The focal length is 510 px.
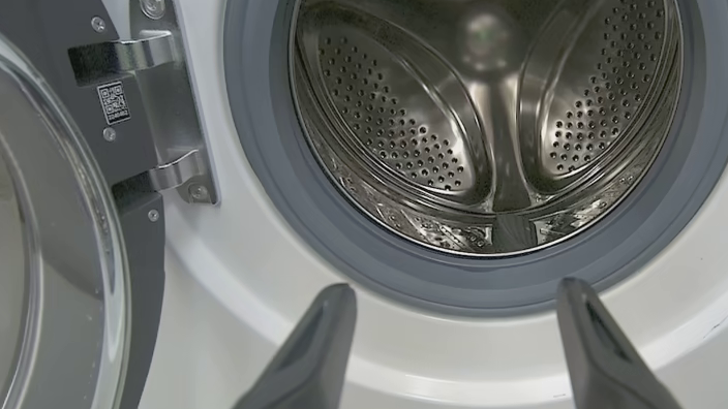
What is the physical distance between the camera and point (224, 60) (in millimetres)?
324

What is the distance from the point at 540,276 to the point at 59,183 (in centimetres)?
29.2

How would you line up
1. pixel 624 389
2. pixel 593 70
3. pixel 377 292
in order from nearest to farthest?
pixel 624 389 < pixel 377 292 < pixel 593 70

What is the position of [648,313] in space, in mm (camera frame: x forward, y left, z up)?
(352, -212, -84)

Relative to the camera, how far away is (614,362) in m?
0.079

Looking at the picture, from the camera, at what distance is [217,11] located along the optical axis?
314 mm

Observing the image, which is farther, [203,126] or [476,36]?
[476,36]

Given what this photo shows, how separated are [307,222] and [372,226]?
49mm

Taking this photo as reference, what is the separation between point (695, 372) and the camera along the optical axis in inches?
13.66

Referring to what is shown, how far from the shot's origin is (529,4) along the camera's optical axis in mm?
526

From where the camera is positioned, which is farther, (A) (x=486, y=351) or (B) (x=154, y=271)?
(A) (x=486, y=351)

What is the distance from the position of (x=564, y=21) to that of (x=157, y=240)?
1.447ft

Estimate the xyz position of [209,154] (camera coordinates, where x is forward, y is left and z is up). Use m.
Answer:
(0.354, 0.097, 0.031)

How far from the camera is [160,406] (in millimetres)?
468

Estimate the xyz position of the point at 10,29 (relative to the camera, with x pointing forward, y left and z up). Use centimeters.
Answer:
(23.6, 14.2, 7.2)

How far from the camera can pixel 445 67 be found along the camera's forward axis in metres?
0.579

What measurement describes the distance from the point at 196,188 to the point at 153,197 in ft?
0.125

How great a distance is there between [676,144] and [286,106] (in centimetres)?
25.4

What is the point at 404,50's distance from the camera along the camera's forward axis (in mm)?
571

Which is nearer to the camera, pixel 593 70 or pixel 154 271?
pixel 154 271

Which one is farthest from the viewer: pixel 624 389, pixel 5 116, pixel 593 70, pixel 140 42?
pixel 593 70

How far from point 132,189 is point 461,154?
1.181 feet

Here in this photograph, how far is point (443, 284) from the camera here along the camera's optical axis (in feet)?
1.251
